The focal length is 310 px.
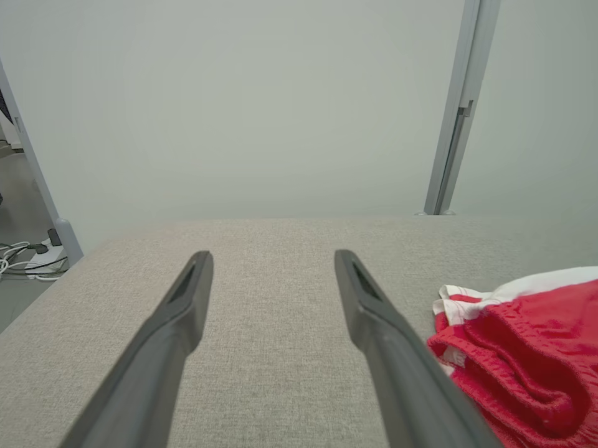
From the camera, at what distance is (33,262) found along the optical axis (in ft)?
3.374

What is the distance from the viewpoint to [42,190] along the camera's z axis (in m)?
0.732

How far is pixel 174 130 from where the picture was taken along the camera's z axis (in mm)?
683

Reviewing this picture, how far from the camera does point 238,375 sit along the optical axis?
0.222 meters

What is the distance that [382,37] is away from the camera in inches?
24.59

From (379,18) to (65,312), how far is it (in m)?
0.710

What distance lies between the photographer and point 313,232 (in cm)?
42.8

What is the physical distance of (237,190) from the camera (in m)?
0.752

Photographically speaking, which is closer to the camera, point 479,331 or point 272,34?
point 479,331

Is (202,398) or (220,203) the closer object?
(202,398)

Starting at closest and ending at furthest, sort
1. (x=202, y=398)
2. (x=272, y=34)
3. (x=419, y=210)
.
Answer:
(x=202, y=398) → (x=272, y=34) → (x=419, y=210)

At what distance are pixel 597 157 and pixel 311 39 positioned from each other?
0.730 metres

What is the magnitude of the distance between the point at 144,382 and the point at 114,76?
75.8 cm

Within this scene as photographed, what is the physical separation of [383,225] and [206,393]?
327 millimetres

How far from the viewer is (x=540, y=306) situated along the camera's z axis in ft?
0.707

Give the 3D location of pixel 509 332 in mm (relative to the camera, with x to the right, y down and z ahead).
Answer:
(135, 70, 194)

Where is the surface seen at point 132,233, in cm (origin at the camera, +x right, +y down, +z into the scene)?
(-25.6, 1.4, 45.2)
